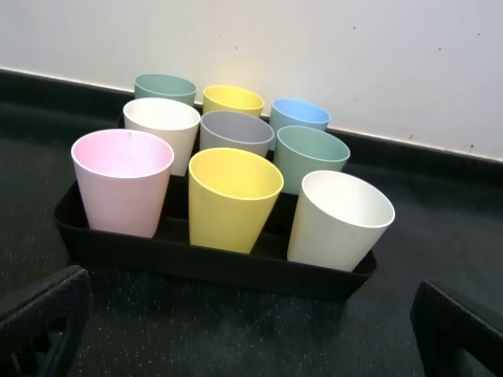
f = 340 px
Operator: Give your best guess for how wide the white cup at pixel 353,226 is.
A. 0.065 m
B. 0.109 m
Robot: A
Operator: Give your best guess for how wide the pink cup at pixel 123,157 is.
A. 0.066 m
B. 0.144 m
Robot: A
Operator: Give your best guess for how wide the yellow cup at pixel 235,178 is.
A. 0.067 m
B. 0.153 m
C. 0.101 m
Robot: A
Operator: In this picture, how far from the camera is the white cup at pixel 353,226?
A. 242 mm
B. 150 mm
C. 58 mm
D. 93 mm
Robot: A
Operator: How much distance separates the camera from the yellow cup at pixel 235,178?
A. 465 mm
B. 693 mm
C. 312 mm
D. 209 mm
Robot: C
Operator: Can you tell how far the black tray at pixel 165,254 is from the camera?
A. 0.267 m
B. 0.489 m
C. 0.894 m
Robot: A
